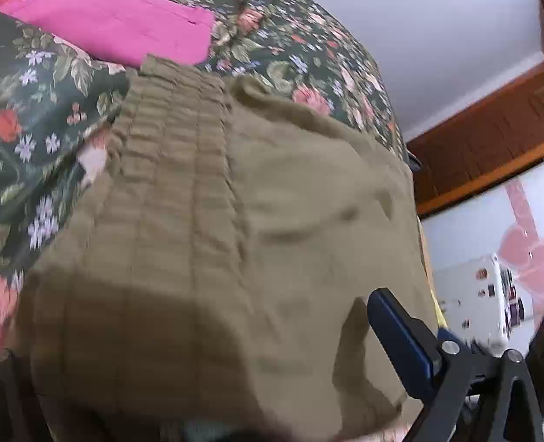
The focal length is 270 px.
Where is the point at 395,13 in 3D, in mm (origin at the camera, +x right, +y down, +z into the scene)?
(781, -1260, 1132)

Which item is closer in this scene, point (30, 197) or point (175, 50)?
point (30, 197)

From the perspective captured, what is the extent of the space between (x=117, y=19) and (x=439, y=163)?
233.0 cm

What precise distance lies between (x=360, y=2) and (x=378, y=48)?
0.381m

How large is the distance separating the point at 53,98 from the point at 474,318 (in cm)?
113.1

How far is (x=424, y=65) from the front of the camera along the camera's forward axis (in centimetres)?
147.4

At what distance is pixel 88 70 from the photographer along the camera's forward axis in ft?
0.434

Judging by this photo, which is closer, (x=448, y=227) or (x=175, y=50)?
(x=175, y=50)

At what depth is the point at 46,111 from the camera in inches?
4.39

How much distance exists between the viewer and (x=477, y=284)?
758mm

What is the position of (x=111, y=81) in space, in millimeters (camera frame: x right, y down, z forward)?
(-116, -102, 150)

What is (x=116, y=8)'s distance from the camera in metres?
0.169

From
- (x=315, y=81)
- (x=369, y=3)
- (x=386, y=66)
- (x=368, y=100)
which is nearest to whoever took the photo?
(x=315, y=81)

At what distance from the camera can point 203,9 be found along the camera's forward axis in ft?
0.825

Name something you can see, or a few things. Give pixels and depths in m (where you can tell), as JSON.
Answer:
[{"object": "pink cloth", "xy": [106, 19], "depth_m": 0.159}, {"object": "stretchy waistband", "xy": [167, 144]}]

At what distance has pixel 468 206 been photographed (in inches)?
44.67

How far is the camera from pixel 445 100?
176.0 cm

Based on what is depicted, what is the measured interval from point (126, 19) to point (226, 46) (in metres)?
0.121
